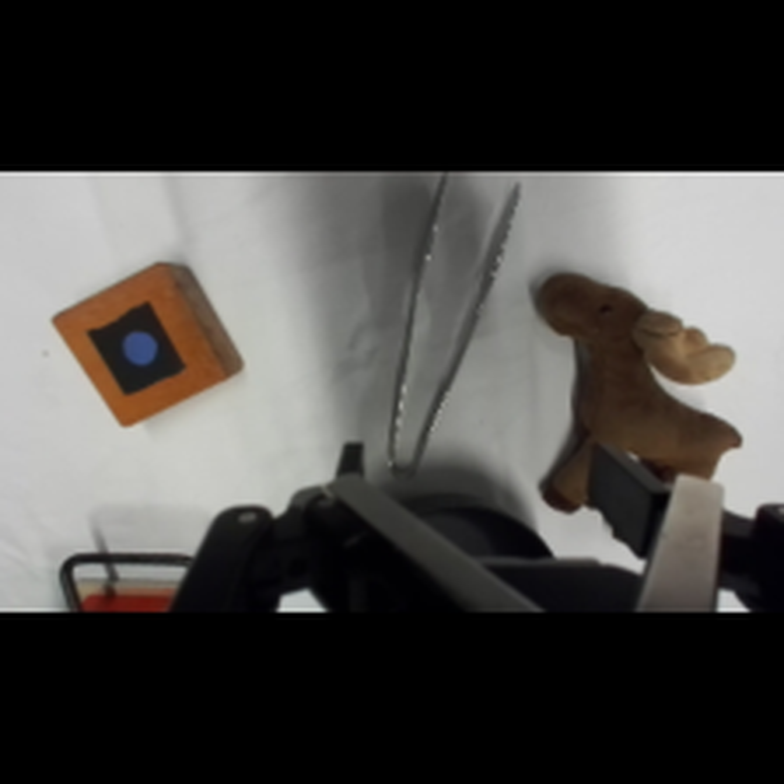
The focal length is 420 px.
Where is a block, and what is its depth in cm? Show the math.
Pixel: (152, 341)
Endpoints: (118, 284), (176, 400)
Apparent size = √((176 − 118)² + (400 − 284)²) = 130 px
Real size ≈ 8.7 cm
Distance = focal length × real size ÷ apparent size = 420 × 8.7 ÷ 130 = 28.1 cm
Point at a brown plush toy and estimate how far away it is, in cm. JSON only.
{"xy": [621, 404], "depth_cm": 31.4}
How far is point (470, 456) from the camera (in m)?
0.369
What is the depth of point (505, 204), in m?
0.325
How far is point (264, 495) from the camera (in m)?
0.368
